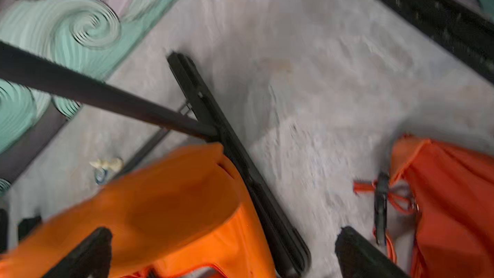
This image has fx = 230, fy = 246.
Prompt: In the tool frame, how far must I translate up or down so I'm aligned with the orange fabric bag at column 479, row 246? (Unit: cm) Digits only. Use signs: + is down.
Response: 8.9

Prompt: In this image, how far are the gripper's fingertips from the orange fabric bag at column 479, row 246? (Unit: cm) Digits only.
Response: 23.4

